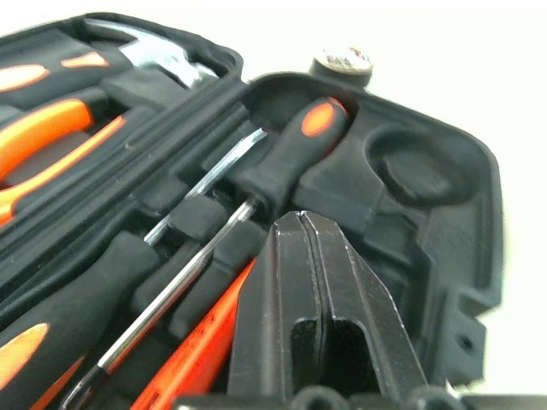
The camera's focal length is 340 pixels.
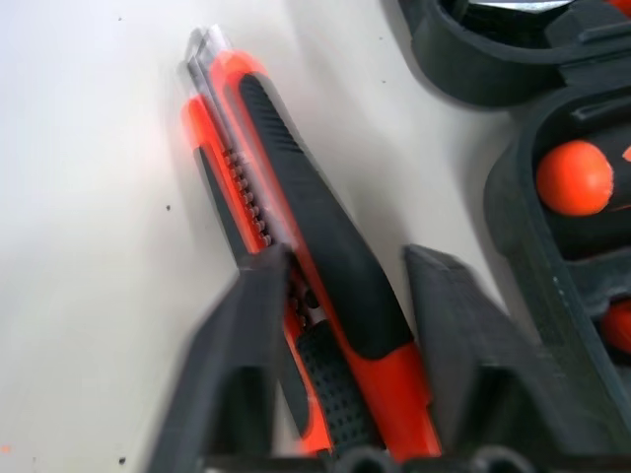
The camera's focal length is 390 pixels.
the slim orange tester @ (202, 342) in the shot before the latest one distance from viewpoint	9.1 cm
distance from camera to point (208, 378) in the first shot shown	9.0 cm
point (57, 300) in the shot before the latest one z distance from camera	9.4 cm
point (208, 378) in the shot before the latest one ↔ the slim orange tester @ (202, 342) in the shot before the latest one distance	1.0 cm
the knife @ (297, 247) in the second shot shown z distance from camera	9.2 cm
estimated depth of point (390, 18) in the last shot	13.2 cm
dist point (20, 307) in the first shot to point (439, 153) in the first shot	16.8 cm
